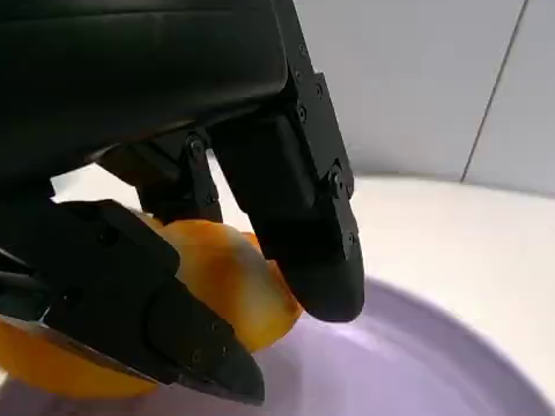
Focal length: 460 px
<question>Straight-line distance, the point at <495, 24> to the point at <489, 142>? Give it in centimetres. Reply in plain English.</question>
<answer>The point at <495, 24> and the point at <489, 142> sit about 10.1 centimetres from each other.</answer>
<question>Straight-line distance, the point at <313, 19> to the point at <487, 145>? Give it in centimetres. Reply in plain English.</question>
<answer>The point at <313, 19> and the point at <487, 145> sit about 18.9 centimetres from each other.</answer>
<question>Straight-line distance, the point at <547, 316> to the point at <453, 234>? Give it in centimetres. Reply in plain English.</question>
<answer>The point at <547, 316> and the point at <453, 234> sit about 9.4 centimetres from each other.</answer>
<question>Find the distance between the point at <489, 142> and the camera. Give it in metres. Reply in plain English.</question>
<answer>Seen from the camera, the point at <489, 142> lies at a depth of 0.400 metres.</answer>
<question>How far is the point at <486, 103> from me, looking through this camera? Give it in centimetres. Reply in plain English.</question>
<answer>The range from the camera to the point at <486, 103> is 38.3 centimetres.</answer>
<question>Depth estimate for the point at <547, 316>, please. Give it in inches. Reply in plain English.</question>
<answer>Seen from the camera, the point at <547, 316> lies at a depth of 10.2 inches.</answer>
